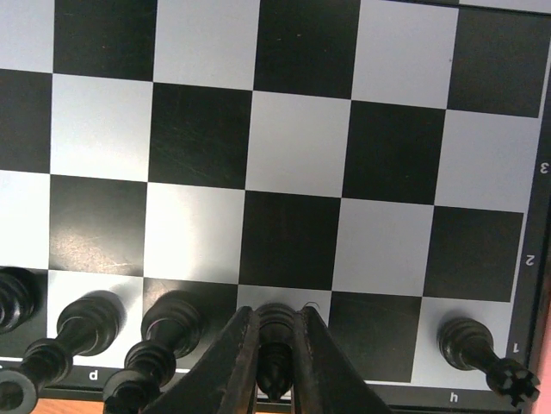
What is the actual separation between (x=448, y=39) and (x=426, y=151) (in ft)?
0.12

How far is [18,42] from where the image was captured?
104 mm

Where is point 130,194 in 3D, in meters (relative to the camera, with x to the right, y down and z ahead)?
(-0.047, -0.004, 0.109)

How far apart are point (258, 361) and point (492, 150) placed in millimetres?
100

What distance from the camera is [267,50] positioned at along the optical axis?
0.11 metres

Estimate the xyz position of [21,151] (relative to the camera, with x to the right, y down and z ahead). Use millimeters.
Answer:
(-82, -18, 107)

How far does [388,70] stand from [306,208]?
0.05m

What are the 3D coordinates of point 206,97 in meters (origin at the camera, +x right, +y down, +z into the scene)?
(-0.022, -0.035, 0.107)

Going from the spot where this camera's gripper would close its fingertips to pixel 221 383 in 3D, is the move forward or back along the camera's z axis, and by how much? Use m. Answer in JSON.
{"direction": "back", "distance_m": 0.039}

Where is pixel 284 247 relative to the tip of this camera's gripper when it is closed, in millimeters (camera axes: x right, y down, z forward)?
(2, -20, 17)

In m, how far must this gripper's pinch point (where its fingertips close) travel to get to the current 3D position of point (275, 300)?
0.02

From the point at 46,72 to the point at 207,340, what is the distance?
3.97 inches

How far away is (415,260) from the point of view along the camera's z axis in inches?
4.49

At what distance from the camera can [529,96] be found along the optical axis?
110 millimetres

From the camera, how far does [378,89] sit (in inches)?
4.25

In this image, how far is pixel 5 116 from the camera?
0.11 meters

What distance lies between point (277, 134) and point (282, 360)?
0.07 metres

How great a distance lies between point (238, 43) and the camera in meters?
0.10

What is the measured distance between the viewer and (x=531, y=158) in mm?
112

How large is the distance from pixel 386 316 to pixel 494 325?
0.129 feet

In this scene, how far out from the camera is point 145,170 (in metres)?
0.11

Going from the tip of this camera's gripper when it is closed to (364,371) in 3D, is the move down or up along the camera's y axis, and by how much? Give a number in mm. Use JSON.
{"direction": "down", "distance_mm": 24}
